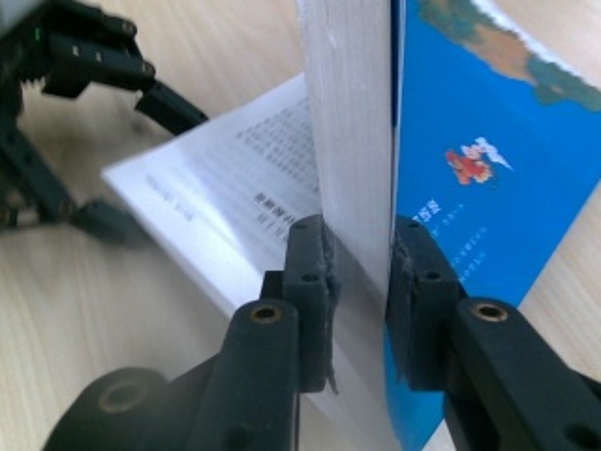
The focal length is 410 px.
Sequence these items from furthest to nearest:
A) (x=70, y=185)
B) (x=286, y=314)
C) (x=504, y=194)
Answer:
(x=70, y=185) → (x=504, y=194) → (x=286, y=314)

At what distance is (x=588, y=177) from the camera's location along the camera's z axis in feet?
0.730

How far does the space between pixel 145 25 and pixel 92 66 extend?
122 millimetres

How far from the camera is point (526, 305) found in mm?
205

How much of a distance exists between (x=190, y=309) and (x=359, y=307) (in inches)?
5.04

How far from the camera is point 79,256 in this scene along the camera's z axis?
0.718 feet

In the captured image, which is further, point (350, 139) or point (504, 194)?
point (504, 194)

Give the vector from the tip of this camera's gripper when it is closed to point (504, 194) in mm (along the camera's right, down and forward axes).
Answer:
(91, -22, 93)

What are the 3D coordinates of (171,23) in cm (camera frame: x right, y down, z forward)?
(-9.3, -14.6, 29.8)

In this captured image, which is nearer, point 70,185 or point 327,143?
point 327,143

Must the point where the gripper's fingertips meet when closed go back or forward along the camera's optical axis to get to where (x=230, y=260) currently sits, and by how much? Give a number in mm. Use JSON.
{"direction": "forward", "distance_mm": 66}

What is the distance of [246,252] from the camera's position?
0.593 feet

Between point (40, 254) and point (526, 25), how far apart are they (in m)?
0.360

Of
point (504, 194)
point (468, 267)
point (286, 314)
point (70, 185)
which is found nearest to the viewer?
point (286, 314)

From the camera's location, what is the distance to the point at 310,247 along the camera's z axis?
3.54 inches

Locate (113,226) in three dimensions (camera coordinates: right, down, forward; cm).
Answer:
(-8.6, 0.0, 19.3)

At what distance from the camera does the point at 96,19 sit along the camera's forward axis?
0.660 feet

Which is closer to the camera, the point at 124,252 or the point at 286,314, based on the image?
the point at 286,314

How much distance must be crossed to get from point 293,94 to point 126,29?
94 mm

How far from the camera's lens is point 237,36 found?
0.294 metres

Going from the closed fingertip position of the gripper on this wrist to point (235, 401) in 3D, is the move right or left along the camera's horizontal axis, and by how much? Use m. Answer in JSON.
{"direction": "left", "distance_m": 0.022}

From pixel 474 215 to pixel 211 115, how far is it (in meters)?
0.169

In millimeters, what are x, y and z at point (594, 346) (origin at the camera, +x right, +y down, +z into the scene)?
(146, 60, 195)

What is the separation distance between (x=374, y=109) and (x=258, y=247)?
114 mm

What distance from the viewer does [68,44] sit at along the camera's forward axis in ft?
0.627

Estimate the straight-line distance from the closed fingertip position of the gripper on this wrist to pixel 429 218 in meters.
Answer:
0.090

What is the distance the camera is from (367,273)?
0.095m
